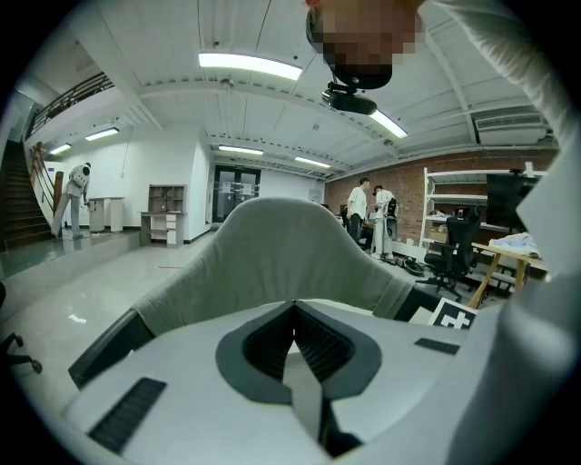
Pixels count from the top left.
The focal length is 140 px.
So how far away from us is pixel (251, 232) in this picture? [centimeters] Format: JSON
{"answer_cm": 30.3}
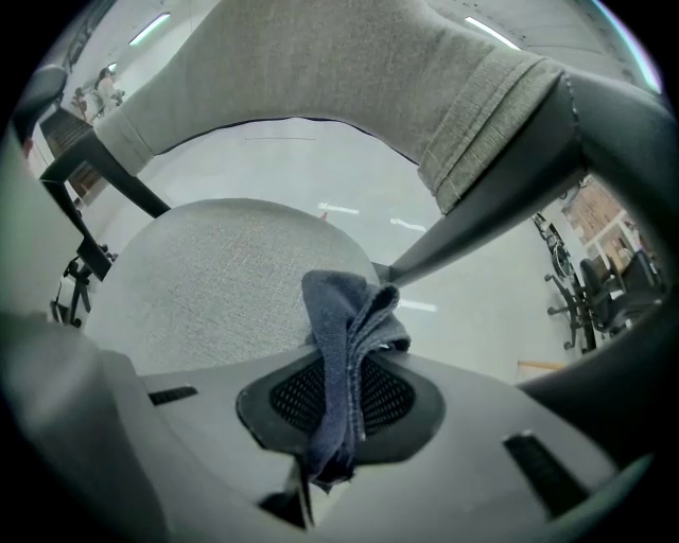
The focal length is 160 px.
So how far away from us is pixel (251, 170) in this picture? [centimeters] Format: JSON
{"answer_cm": 107.4}
